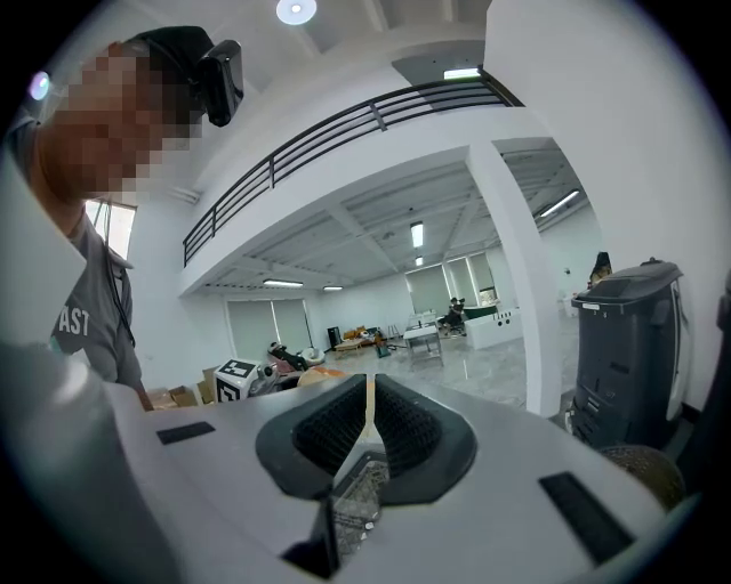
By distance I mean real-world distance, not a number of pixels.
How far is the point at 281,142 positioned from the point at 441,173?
2.474 metres

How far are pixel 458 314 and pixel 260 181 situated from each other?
20.694 ft

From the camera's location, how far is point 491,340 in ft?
11.229

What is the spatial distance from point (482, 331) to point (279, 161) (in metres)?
4.958

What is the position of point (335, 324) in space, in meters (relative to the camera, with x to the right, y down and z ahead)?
(-1.383, 1.436, 7.214)

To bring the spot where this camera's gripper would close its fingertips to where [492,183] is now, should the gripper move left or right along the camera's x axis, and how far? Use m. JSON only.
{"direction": "right", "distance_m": 0.960}

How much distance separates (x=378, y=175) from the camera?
1.336 m

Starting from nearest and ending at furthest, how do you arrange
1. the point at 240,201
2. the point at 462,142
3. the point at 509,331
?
the point at 462,142 → the point at 240,201 → the point at 509,331

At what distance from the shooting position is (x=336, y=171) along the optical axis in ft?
4.609

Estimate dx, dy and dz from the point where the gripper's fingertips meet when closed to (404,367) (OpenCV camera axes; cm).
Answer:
(85.7, 171.1, 360.9)

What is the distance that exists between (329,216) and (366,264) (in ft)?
8.980

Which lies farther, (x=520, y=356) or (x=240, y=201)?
(x=520, y=356)

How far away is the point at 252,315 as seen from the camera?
14.659 feet

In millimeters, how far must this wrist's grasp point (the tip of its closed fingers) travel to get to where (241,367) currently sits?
275

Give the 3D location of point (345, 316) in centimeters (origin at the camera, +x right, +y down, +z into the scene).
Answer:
(-92.3, 107.0, 710.2)

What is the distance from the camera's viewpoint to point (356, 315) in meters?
6.979

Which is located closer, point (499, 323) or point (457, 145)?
point (457, 145)

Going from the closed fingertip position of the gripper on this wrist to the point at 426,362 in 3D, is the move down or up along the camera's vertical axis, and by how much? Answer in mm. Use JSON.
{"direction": "down", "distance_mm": 1597}

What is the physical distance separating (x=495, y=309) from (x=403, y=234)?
4469mm

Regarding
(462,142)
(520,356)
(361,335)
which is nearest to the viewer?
(462,142)

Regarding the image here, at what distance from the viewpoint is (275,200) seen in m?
1.621

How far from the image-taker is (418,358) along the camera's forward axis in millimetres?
4032

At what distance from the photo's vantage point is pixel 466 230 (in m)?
3.873

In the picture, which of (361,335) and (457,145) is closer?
(457,145)

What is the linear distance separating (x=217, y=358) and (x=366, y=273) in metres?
4.918

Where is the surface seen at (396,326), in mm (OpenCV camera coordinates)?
(1133, 1397, 6572)

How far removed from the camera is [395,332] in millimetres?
6581
